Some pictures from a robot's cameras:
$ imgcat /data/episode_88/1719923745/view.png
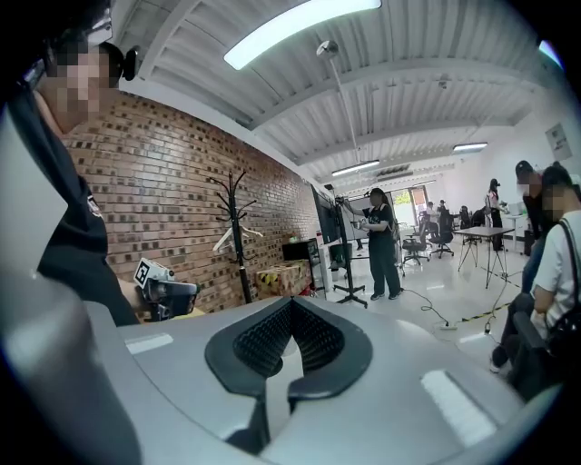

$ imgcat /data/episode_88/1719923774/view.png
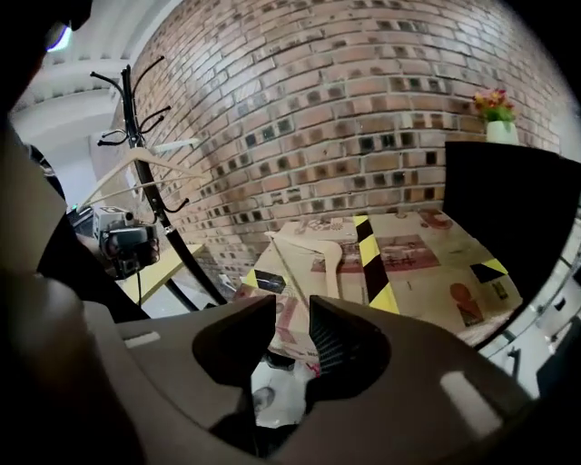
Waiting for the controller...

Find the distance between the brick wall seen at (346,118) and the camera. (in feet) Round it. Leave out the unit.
1
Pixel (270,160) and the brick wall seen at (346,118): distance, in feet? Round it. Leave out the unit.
1
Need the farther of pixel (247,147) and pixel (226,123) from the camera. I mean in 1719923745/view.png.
pixel (247,147)
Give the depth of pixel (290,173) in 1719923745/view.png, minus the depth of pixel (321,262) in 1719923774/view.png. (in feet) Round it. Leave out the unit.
7
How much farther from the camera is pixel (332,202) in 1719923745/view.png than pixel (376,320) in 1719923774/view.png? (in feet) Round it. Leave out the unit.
6
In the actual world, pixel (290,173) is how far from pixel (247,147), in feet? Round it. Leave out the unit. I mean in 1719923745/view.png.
4
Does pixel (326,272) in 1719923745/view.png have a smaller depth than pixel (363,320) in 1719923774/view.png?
no
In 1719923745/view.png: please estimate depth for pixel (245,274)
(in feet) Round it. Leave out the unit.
3
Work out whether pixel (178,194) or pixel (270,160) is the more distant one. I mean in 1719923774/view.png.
pixel (178,194)
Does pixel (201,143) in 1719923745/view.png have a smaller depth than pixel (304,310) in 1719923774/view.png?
no
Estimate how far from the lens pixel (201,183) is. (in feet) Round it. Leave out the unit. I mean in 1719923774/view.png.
2
